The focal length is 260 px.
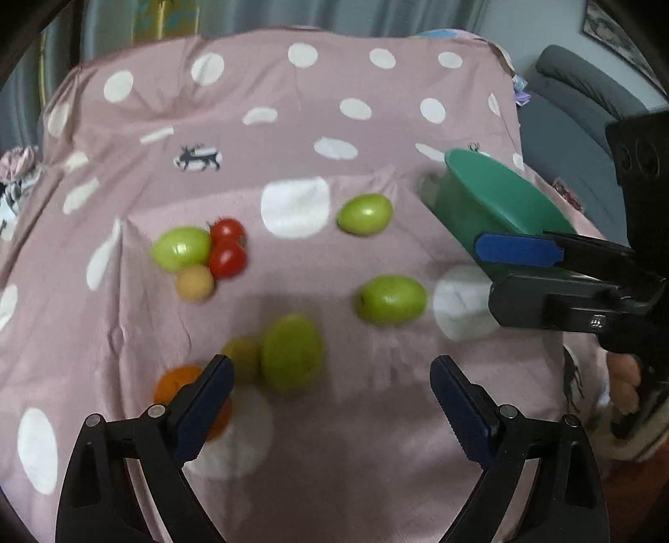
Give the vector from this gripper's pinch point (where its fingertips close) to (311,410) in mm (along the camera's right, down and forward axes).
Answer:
(-12, 39, 8)

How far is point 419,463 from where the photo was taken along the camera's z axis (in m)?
0.12

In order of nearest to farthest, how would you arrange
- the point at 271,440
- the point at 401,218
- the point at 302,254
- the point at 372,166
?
the point at 271,440
the point at 302,254
the point at 401,218
the point at 372,166

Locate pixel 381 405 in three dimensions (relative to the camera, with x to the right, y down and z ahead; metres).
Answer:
(0.030, 0.075, 0.145)

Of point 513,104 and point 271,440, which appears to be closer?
point 271,440

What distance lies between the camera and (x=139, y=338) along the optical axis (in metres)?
0.13

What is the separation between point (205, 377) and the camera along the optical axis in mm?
85

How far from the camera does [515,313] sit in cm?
6.9

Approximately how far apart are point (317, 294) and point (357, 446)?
0.11 meters

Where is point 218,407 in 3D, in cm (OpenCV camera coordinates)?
(-4.4, 4.8, 8.6)

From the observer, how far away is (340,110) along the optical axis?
43.5 cm

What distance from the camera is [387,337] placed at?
0.17 metres

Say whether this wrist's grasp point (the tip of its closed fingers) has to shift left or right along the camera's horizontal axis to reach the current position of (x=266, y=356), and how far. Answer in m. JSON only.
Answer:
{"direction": "left", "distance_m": 0.034}

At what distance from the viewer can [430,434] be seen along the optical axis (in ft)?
0.44

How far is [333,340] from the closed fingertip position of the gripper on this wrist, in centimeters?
3.9

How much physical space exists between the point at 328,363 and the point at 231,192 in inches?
6.38

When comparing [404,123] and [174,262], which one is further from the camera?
[404,123]

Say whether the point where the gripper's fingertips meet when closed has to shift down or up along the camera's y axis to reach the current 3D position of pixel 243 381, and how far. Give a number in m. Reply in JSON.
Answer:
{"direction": "down", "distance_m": 0.020}

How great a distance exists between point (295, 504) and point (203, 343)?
4.51 inches

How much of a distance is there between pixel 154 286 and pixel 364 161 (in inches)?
12.06

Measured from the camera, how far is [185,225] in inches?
7.44

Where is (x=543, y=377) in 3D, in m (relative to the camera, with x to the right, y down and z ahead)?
(0.157, 0.069, 0.134)

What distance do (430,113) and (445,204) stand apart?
43.1 cm

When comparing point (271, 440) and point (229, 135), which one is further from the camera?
point (229, 135)

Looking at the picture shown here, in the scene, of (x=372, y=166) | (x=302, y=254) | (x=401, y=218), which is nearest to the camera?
(x=302, y=254)

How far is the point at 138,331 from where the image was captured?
13.1 cm

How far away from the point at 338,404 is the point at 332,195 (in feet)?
0.61
